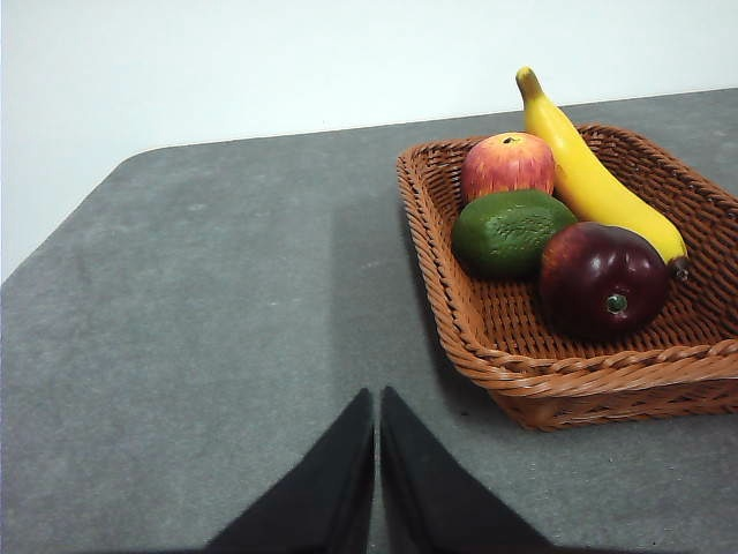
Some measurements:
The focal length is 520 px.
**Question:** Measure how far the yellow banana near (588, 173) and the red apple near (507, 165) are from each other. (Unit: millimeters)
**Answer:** 58 mm

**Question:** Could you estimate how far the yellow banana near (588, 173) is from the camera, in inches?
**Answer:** 14.6 in

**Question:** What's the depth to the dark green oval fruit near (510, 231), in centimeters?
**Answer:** 32.1 cm

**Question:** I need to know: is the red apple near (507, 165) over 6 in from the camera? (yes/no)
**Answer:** yes

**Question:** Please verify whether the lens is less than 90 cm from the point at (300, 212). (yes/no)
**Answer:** yes

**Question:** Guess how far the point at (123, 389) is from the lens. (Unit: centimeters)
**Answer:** 30.3 cm

